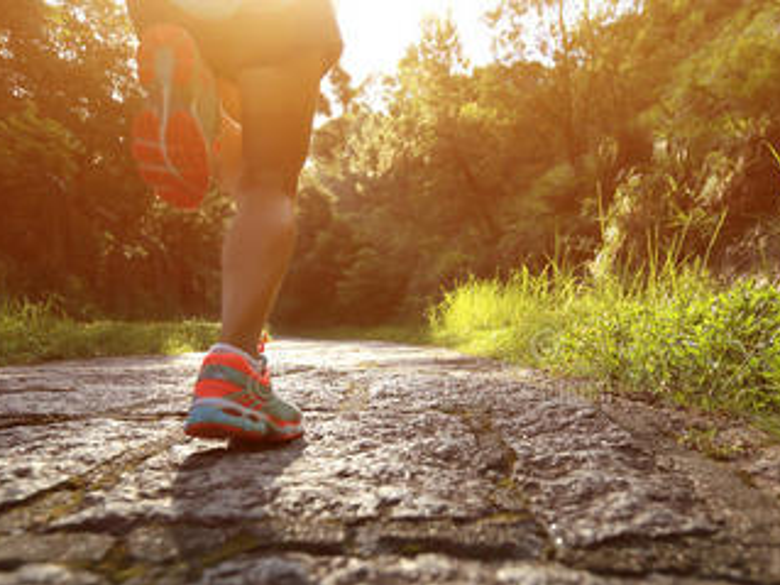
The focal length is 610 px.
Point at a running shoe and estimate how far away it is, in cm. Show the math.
Location: (177, 116)
Endpoints: (169, 25), (182, 206)
Apparent span = sqrt((182 - 169)**2 + (206 - 25)**2) = 181 px
True span ~ 25.0 cm
Depth = focal length * true span / apparent span = 610 * 25.0 / 181 = 84.3 cm
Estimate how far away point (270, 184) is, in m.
0.927
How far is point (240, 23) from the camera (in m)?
0.888
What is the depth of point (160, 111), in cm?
82.1
